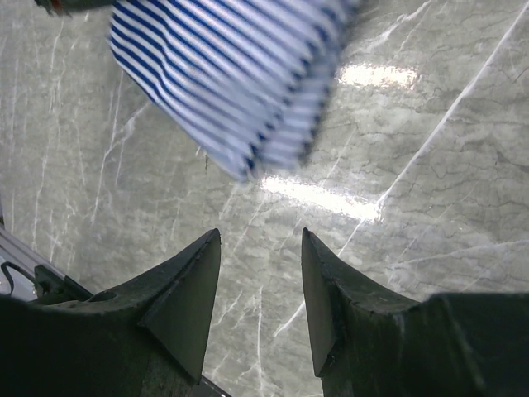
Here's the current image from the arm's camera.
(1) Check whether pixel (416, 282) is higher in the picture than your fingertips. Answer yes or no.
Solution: No
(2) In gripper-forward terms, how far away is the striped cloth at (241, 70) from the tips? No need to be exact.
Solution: About 14 centimetres
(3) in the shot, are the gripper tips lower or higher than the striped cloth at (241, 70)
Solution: Lower
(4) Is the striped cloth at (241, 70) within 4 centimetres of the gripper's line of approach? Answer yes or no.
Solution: Yes
